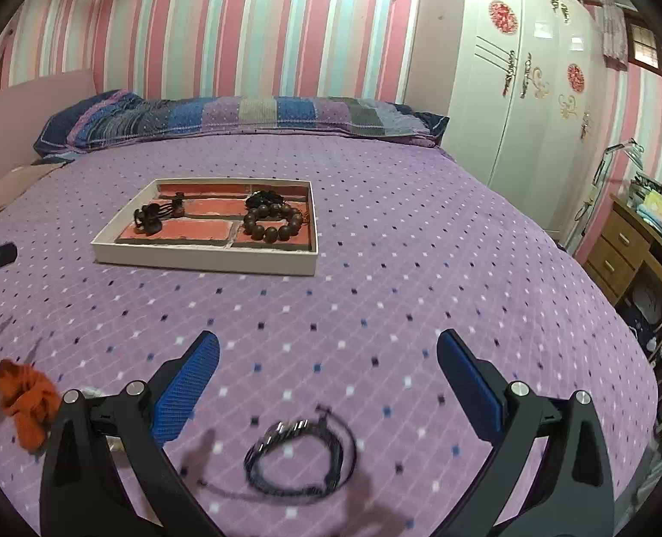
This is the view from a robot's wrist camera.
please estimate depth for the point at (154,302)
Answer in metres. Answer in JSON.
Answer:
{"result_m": 0.253}
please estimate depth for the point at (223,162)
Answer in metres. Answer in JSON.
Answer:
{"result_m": 0.635}
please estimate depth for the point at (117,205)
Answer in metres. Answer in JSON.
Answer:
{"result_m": 0.413}
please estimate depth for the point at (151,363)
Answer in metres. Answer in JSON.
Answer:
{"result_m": 0.195}
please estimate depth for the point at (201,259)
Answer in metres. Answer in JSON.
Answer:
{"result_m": 0.300}
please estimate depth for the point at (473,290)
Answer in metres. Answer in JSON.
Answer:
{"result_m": 0.339}
